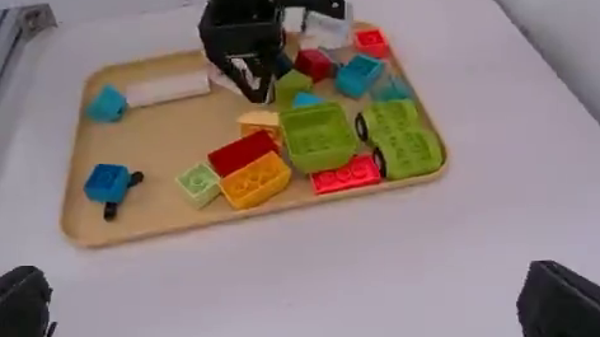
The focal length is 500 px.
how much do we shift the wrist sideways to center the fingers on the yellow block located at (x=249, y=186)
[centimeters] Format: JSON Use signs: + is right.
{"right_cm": -3}
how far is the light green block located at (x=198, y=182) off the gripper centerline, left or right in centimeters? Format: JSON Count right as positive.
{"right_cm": -8}
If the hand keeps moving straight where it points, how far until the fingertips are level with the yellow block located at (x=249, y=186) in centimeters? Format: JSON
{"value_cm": 32}
